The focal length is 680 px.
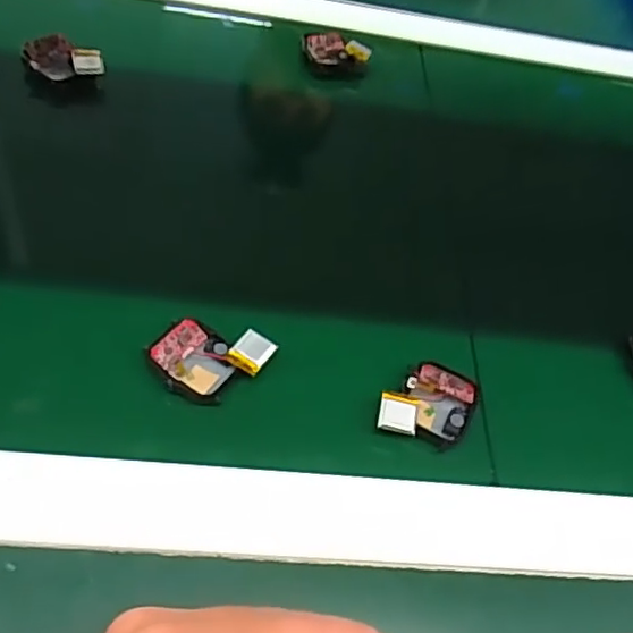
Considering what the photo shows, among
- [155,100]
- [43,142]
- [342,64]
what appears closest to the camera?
[342,64]

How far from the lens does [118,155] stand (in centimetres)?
87.3

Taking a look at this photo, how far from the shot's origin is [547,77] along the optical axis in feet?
1.86

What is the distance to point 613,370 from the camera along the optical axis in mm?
403

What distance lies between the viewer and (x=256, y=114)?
116.0cm

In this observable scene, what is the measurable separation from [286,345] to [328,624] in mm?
154

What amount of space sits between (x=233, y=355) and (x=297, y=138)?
901 mm

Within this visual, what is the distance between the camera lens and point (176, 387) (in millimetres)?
335

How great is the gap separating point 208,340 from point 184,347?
0.043ft

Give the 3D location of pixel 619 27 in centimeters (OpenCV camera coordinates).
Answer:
(31.2, -29.7, 69.4)

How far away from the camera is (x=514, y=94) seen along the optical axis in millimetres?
583

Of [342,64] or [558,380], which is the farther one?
[342,64]

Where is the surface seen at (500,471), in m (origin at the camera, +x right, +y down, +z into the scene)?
(0.094, 0.079, 0.345)

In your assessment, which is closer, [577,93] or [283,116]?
[577,93]

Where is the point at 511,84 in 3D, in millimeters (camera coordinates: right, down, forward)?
(167, -199, 579)

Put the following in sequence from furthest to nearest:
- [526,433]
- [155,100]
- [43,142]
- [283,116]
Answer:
[283,116], [155,100], [43,142], [526,433]

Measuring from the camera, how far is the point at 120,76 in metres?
0.84

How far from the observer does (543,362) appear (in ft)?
1.32

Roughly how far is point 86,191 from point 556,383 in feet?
2.18

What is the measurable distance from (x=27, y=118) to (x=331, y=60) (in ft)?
1.36

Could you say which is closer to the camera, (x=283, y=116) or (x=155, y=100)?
(x=155, y=100)

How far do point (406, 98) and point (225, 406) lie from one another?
12.31 inches

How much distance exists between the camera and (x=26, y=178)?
31.26 inches
